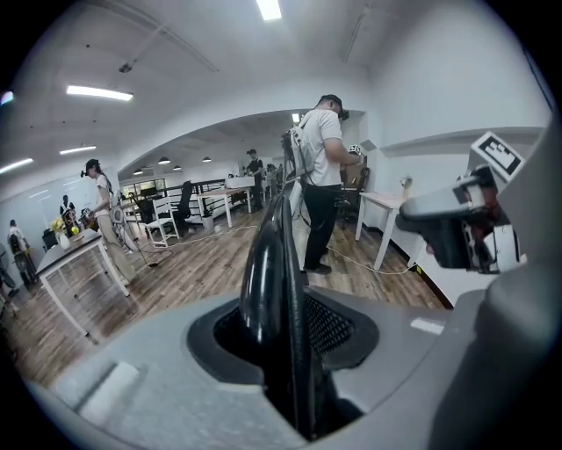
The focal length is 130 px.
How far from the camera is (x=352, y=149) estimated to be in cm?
104.6

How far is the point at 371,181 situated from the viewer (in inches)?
86.79

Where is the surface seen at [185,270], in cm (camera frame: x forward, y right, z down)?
(150.8, -126.8, 64.0)

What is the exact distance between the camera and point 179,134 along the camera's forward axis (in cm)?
238.4

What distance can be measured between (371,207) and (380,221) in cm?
31.5

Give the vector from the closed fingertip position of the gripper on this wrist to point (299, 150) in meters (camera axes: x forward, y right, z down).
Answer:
(0.806, 0.132, -0.592)

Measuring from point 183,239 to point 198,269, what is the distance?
128.4 centimetres

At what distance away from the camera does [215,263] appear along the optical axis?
1672 millimetres

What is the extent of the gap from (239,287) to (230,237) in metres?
1.309

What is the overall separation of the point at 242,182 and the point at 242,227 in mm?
1277

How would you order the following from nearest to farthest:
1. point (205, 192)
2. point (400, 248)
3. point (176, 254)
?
point (400, 248)
point (176, 254)
point (205, 192)

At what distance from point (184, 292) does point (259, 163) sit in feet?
11.432

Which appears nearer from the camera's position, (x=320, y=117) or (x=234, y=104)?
(x=320, y=117)

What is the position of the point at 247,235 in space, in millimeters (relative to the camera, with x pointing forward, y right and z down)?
(2447, -622, 250)

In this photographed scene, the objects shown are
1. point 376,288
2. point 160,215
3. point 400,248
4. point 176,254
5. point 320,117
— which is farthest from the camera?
point 160,215

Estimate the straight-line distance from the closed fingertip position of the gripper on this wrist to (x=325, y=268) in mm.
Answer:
1484

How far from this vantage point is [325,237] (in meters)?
1.211

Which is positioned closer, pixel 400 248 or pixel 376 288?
pixel 376 288

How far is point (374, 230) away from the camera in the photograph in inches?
90.98

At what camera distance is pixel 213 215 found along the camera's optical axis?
3548 mm

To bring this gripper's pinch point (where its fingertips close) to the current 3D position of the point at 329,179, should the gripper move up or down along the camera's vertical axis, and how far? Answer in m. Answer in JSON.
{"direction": "up", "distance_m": 0.389}

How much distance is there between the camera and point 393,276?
119.4cm

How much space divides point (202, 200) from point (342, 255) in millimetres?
3252

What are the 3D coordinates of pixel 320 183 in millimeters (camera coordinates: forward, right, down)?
(990, 318, -309)

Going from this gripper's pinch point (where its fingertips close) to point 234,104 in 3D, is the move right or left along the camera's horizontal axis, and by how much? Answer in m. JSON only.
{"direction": "left", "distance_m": 0.924}

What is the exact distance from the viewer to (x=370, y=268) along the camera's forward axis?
139.3 cm
